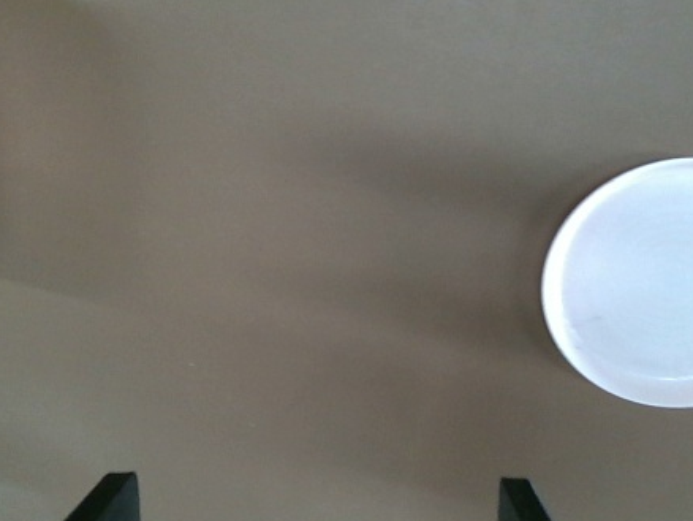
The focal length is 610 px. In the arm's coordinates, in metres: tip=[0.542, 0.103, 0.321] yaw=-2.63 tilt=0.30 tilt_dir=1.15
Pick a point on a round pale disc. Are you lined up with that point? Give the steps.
Round pale disc: pixel (687, 282)
Spot straight below the gripper: (449, 225)
Offset right in the picture ~ 0.172 m
Offset up in the picture ~ -0.032 m
Picture right, in the arm's axes = (cos(yaw), sin(yaw)) = (cos(-2.63), sin(-2.63)) = (-0.872, -0.490)
Picture up, in the arm's axes = (-sin(yaw), cos(yaw)) = (0.490, -0.872)
Move = offset right * picture right + offset up * picture up = 0.172 * (-0.872, -0.490) + (-0.032) * (0.490, -0.872) = (-0.166, -0.056) m
Goal = tip + move = (0.542, 0.103) + (-0.166, -0.056) = (0.376, 0.047) m
Distance to move = sqrt((-0.166)**2 + (-0.056)**2) = 0.175 m
Lined up (within 0.02 m)? 0.175 >= 0.02, so no
